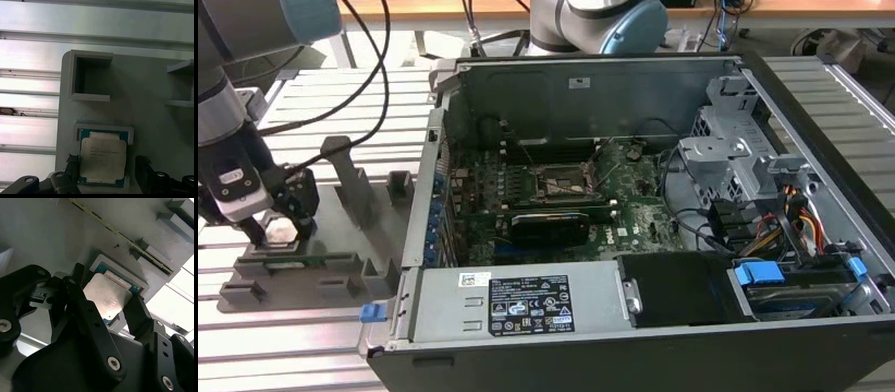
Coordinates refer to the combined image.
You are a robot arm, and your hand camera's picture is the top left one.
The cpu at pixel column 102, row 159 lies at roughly 14.8 centimeters from the camera.
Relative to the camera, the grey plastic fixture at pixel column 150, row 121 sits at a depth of 16.3 centimeters.
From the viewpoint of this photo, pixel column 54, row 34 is 16.7 centimeters away.
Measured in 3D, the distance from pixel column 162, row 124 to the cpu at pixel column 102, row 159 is 7.0 centimeters.
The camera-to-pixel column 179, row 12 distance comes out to 17.0 centimeters.
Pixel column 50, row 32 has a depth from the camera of 16.7 centimeters.
